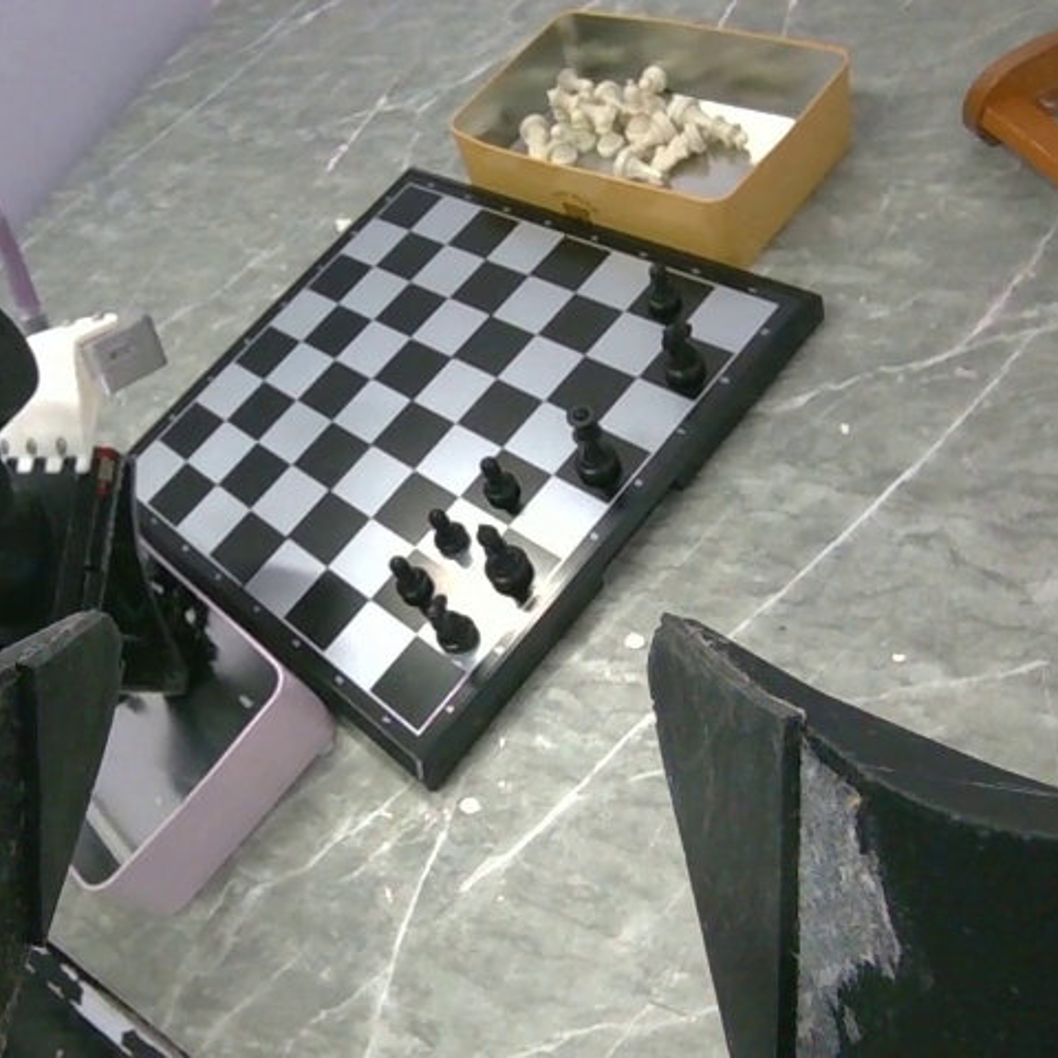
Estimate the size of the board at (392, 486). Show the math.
Actual size ≈ 27.5 cm
Edges: (265, 643), (601, 232)
Apparent size = √((601 - 265)² + (643 - 232)²) = 531 px
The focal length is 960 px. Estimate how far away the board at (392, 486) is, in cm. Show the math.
Distance = focal length · actual size / apparent size = 960 · 27.5 / 531 = 49.7 cm
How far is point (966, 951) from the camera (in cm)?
6.4
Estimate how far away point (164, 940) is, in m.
0.40
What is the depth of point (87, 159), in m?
0.81
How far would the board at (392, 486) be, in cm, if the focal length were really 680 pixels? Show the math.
Distance = focal length · actual size / apparent size = 680 · 27.5 / 531 = 35.2 cm
